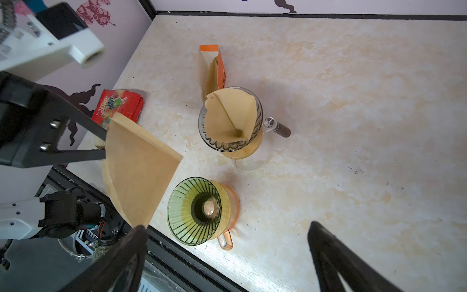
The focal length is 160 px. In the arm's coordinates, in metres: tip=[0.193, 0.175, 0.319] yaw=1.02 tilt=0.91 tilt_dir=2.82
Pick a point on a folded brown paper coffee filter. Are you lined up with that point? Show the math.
Folded brown paper coffee filter: pixel (137, 171)
Spot straight below the gripper: (264, 219)
Gap right in the image ≈ -0.122 m
Gap up in the image ≈ 0.054 m
Image right, in the arm's axes = (cos(yaw), sin(yaw)) = (cos(1.02), sin(1.02)) = (0.523, 0.852)
Image up, in the arm's axes = (-sin(yaw), cos(yaw)) = (-0.852, 0.523)
Move = gap right * image right + gap up * image up = -0.122 * (0.523, 0.852) + 0.054 * (-0.852, 0.523) = (-0.110, -0.076) m
New position = tip + move = (0.193, 0.175) + (-0.110, -0.076) = (0.083, 0.099) m
Length of the move = sqrt((-0.110)^2 + (-0.076)^2) = 0.134 m
Lined up (within 0.02 m)? 0.134 >= 0.02, so no
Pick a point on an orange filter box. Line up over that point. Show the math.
Orange filter box: pixel (218, 66)
Spot straight below the gripper: (264, 219)
Gap right in the image ≈ -0.074 m
Gap up in the image ≈ 0.340 m
Image right, in the arm's axes = (cos(yaw), sin(yaw)) = (cos(1.02), sin(1.02)) = (0.523, 0.852)
Image up, in the arm's axes = (-sin(yaw), cos(yaw)) = (-0.852, 0.523)
Move = gap right * image right + gap up * image up = -0.074 * (0.523, 0.852) + 0.340 * (-0.852, 0.523) = (-0.328, 0.115) m
New position = tip + move = (0.193, 0.175) + (-0.328, 0.115) = (-0.135, 0.290) m
Length of the move = sqrt((-0.328)^2 + 0.115^2) = 0.348 m
Lined up to begin with (within 0.02 m)? 0.348 >= 0.02, so no
